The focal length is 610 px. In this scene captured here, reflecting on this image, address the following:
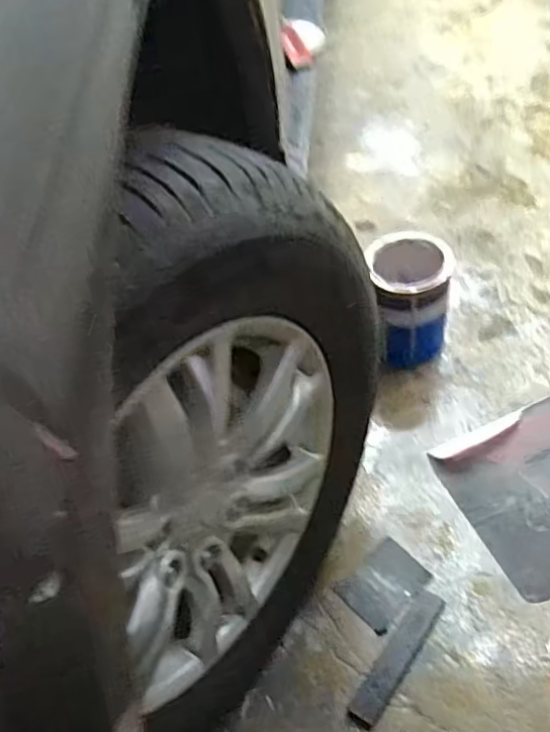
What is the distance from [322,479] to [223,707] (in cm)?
38.4

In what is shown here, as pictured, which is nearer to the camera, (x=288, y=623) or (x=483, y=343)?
(x=288, y=623)

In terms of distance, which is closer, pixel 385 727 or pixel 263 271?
pixel 263 271

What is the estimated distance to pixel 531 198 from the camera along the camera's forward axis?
1.647 meters

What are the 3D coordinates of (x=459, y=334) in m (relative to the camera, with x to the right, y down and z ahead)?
(0.401, -0.059, 1.340)

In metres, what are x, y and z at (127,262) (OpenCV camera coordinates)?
(-0.101, -0.067, 0.452)

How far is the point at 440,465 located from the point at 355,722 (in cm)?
70.1

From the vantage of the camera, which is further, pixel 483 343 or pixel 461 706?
pixel 483 343

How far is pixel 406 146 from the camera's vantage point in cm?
190.5

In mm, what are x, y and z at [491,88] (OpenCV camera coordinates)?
(668, -819, 2036)

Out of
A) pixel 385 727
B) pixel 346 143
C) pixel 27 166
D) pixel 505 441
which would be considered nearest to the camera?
pixel 505 441

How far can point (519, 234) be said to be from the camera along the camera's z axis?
5.052ft

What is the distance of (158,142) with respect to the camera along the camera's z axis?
1.665 feet

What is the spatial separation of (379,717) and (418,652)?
11.8 cm

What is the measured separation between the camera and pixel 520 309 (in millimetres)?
1384

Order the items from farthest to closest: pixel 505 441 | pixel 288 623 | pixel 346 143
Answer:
pixel 346 143 > pixel 288 623 > pixel 505 441

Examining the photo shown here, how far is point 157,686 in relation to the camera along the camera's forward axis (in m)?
0.688

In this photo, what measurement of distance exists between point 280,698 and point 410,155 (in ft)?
5.057

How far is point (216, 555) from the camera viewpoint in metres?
0.744

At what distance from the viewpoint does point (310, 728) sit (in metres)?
0.839

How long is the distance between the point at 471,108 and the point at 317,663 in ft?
5.551

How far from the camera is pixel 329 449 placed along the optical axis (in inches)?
34.24

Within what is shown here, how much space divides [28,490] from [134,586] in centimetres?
31.9
